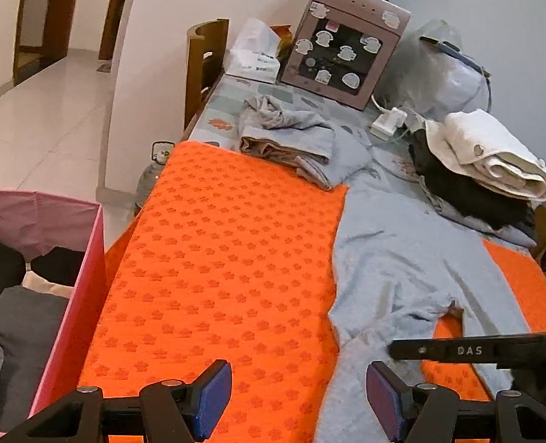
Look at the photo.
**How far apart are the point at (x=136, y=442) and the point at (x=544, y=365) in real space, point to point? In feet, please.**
Approximately 1.0 ft.

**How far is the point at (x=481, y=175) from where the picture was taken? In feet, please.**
That's 2.2 ft.

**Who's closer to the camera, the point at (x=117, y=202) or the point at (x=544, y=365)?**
The nearer one is the point at (x=544, y=365).

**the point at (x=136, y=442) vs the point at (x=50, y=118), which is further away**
The point at (x=50, y=118) is farther.

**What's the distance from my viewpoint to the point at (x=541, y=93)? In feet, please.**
It's roughly 4.0 ft from the lens.

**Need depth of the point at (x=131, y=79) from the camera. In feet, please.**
Around 4.2 ft.

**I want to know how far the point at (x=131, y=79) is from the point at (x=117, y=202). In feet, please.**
The distance is about 1.8 ft.

